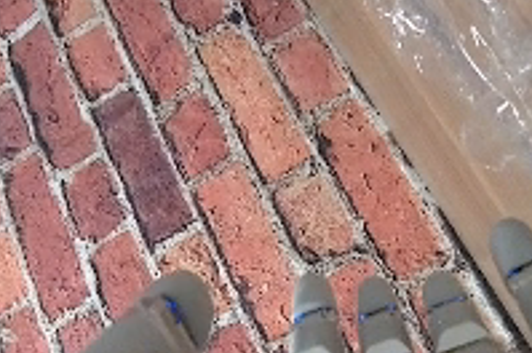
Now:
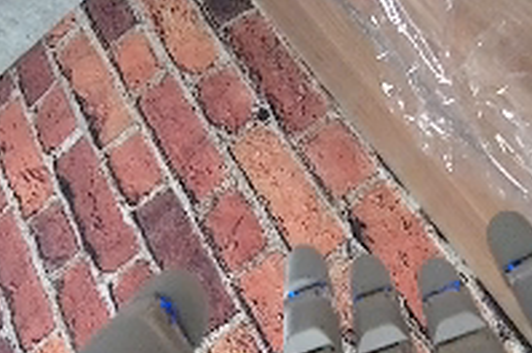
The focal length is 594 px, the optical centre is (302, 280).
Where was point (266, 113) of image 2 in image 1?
[238, 16]
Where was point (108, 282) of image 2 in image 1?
[61, 179]
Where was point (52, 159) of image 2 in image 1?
[6, 43]
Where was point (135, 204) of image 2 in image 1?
[94, 100]
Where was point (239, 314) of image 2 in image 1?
[195, 223]
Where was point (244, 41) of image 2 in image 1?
out of view
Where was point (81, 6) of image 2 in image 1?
out of view
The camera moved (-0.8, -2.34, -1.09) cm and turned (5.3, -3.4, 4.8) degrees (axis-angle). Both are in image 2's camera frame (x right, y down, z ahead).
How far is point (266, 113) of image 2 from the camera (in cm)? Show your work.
Match in image 1: (238, 16)
Lens distortion: small, but non-square pixels can throw off triangulation
Depth by eye ≈ 71.8 cm
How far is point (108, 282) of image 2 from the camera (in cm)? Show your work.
Match in image 1: (61, 179)
Lens distortion: small, but non-square pixels can throw off triangulation
Depth by eye ≈ 72.0 cm
